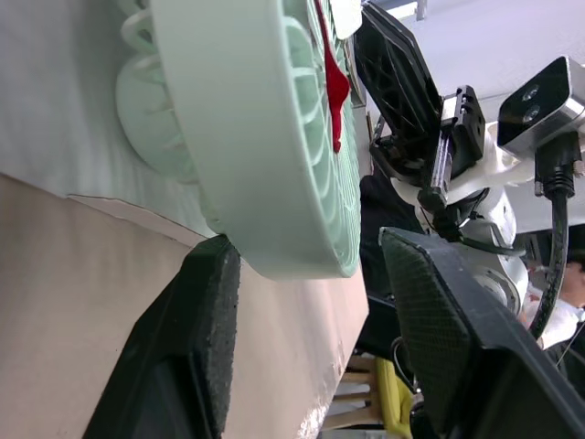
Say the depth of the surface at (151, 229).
Around 0.129 metres.
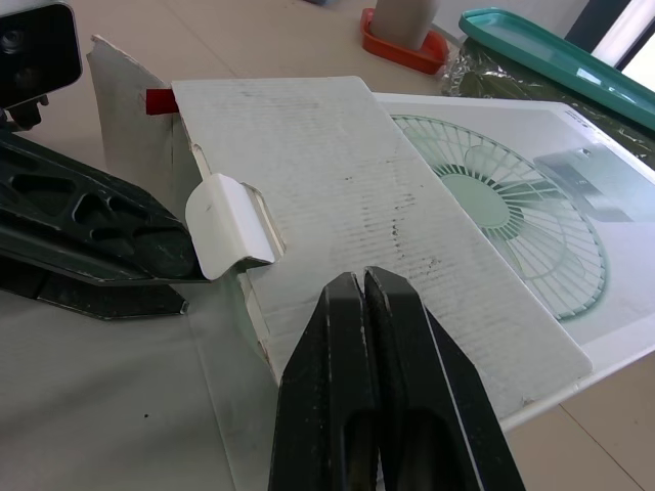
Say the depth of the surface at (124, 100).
Around 0.156 metres.
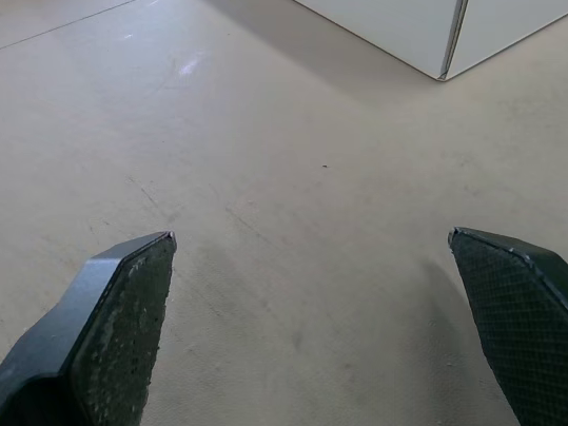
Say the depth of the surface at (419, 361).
Around 0.088 metres.
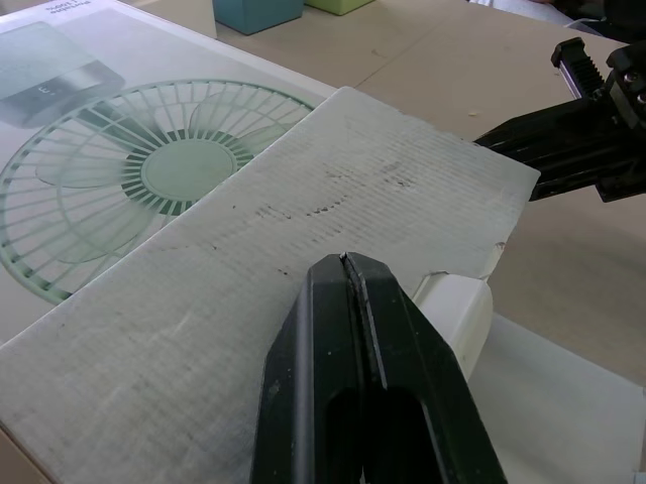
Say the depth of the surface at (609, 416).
Around 0.162 metres.
